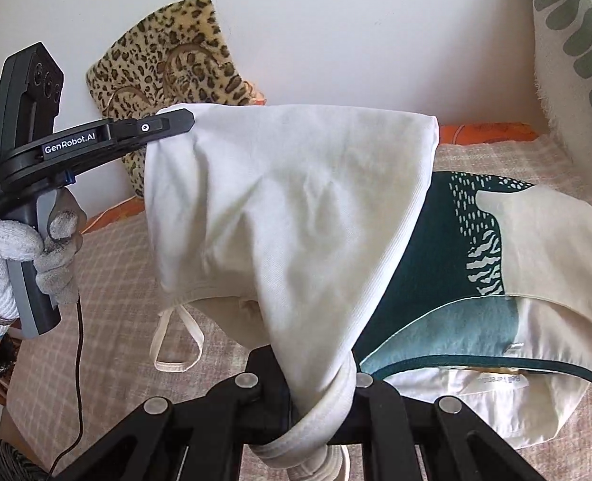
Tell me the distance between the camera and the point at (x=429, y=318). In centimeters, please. Somewhere near 17.5 cm.
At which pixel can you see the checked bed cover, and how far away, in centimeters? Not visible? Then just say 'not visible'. (x=113, y=297), 40.6 cm
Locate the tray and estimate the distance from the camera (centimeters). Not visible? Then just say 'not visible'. not visible
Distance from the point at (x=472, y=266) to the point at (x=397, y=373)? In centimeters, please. Around 9.3 cm.
